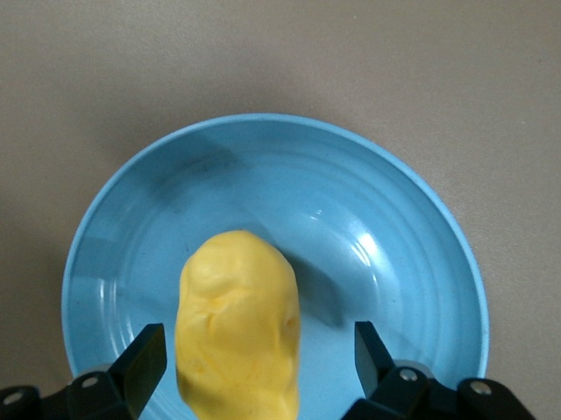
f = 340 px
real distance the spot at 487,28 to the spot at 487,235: 3.7 in.
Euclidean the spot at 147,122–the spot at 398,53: 5.0 in.
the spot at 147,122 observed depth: 6.9 in.
